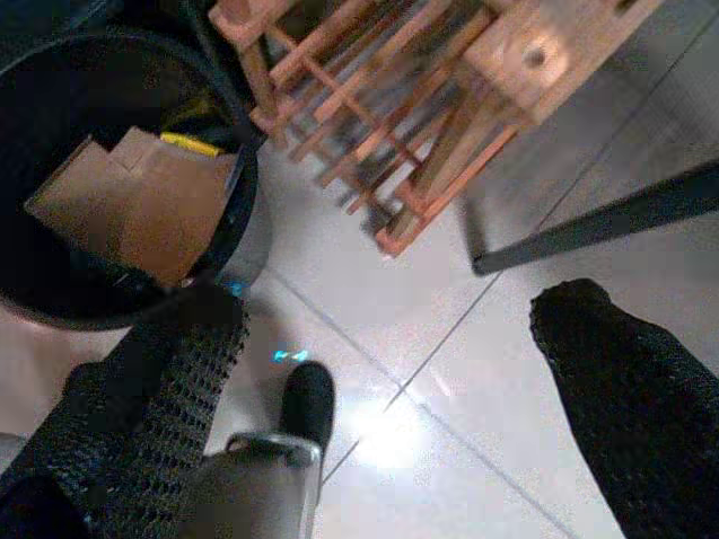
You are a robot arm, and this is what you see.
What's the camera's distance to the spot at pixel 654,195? About 28.4 cm.
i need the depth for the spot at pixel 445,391 About 61.2 cm.
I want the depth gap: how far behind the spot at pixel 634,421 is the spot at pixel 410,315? About 55.3 cm.
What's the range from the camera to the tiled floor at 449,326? About 62.4 cm.
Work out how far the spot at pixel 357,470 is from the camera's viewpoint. About 59.6 cm.
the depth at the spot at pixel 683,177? About 26.2 cm.
